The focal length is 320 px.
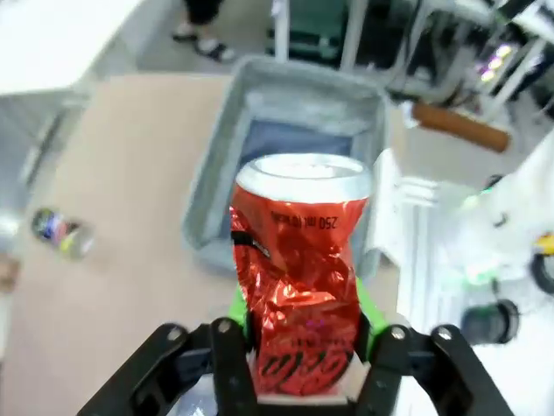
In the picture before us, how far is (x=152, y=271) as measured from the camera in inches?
16.14

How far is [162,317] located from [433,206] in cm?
45.0

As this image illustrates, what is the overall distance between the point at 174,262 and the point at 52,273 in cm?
20.0

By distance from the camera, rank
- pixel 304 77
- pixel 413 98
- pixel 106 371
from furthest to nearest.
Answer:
pixel 413 98, pixel 304 77, pixel 106 371

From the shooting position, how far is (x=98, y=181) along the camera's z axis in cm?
47.5

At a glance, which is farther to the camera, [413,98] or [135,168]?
[413,98]

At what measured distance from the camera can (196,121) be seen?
54.7 centimetres

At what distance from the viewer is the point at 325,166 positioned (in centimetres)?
11.9

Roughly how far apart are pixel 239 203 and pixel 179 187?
0.387m

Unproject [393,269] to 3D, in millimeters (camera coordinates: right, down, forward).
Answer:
(168, 88, 432)

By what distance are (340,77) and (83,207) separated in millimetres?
459

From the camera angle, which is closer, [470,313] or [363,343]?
[363,343]

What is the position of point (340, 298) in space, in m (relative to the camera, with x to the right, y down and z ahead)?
(0.024, 0.033, 0.112)

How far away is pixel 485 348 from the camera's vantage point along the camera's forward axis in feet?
1.261

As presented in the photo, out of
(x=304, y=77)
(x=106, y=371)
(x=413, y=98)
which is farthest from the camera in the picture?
(x=413, y=98)

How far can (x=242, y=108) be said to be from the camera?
49.1cm

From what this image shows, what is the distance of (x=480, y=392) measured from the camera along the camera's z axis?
0.067 metres

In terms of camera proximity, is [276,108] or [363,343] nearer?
[363,343]

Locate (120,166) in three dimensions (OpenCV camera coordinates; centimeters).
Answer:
(-26.6, -7.1, 49.2)

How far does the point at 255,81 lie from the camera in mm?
472

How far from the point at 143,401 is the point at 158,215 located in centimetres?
40.4

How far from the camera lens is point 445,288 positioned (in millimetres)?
427

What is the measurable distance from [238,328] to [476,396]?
7.9cm
